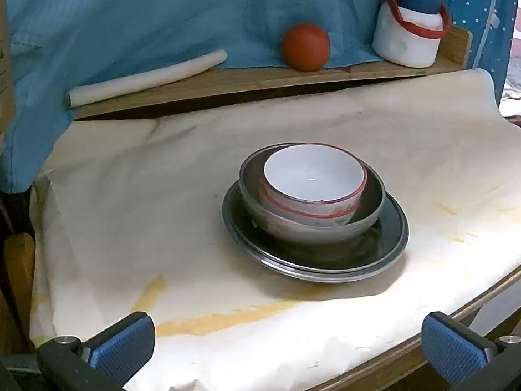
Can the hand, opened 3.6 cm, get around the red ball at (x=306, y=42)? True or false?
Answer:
false
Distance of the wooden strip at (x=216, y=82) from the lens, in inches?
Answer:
Seen from the camera, the wooden strip at (x=216, y=82) lies at a depth of 19.6 in.
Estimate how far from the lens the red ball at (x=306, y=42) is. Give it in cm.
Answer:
In this image, the depth of the red ball at (x=306, y=42) is roughly 53.3 cm.
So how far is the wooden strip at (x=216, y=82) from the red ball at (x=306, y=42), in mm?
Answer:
Measured point to point, the wooden strip at (x=216, y=82) and the red ball at (x=306, y=42) are 138 mm apart.
